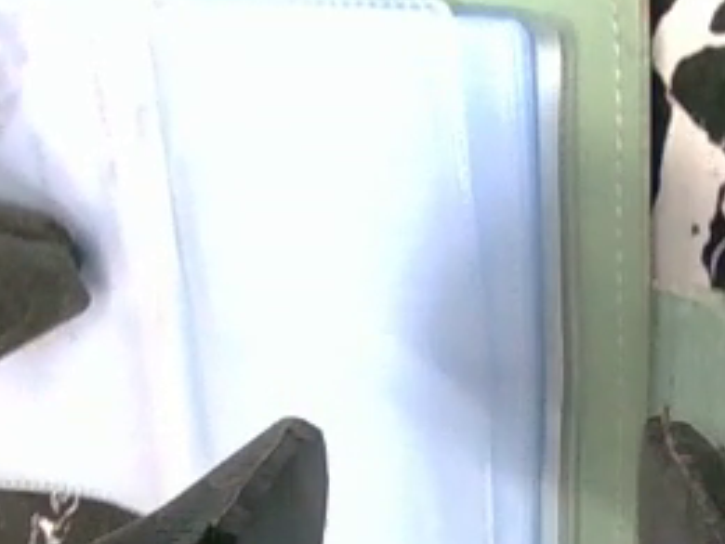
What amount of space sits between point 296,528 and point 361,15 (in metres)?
0.071

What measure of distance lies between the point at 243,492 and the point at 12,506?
169mm

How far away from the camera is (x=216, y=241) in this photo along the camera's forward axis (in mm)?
195

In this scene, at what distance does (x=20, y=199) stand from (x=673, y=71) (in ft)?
0.391

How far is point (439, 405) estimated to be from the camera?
0.587ft

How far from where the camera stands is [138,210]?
202 mm

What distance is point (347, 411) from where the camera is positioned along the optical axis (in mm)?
190

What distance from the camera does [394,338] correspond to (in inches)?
7.08

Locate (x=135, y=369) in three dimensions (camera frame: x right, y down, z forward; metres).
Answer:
(-0.038, 0.017, 0.216)

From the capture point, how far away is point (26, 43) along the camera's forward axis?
206 millimetres

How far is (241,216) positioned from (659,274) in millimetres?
66

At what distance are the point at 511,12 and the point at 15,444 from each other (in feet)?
0.460

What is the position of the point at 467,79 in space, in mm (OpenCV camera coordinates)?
(14, -25, 160)

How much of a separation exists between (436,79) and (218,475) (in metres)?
0.065

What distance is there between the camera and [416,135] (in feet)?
0.547

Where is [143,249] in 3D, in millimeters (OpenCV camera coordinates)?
(-35, -4, 205)

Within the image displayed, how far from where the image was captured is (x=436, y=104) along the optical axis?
163 millimetres

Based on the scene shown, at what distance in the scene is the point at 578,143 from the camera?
0.155 metres
